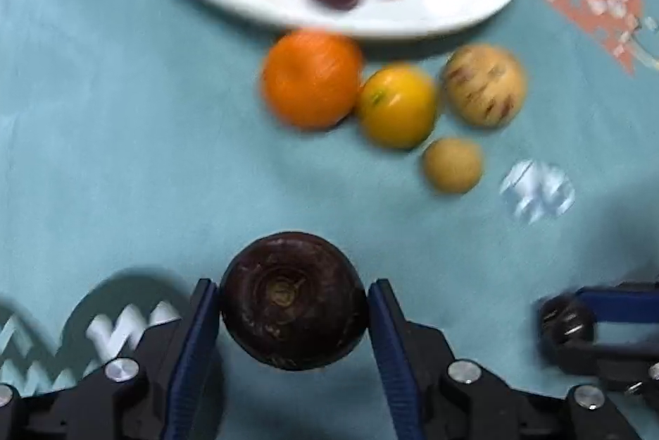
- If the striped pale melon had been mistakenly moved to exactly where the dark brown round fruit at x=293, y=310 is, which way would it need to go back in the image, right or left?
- Right
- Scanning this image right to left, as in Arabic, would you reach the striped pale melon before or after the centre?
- Before
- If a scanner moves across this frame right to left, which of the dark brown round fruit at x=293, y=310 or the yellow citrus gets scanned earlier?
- The yellow citrus
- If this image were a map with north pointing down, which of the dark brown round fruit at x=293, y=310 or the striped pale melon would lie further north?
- The dark brown round fruit
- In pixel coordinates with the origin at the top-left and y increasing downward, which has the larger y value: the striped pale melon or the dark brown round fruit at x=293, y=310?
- The dark brown round fruit
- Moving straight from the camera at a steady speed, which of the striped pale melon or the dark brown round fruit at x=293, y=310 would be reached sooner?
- The dark brown round fruit
